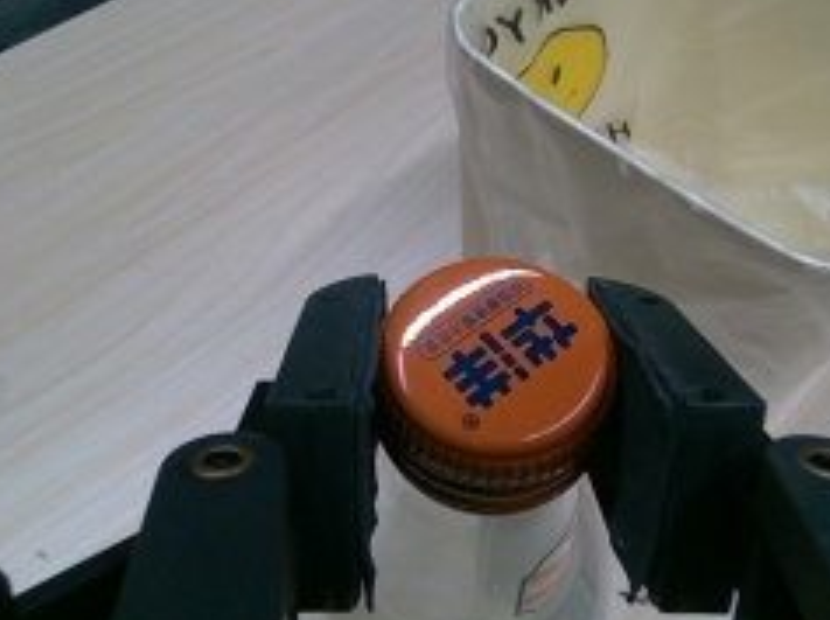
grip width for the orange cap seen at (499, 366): 0.026m.
